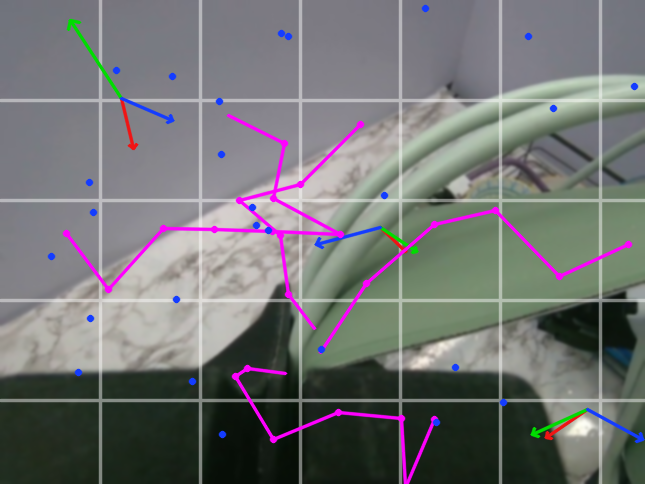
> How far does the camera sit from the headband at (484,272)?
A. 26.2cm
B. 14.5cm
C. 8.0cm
C
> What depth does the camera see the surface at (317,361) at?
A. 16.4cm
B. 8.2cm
B
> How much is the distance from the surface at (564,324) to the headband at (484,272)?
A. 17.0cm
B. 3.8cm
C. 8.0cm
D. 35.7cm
D
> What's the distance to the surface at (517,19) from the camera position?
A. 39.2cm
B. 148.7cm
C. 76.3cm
C
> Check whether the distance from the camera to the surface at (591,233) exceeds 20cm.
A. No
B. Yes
A
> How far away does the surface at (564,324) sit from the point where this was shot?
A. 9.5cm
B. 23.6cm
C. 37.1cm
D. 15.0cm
C
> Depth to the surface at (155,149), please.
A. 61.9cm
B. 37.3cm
A
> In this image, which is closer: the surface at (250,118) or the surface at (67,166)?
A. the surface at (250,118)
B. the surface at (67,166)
B
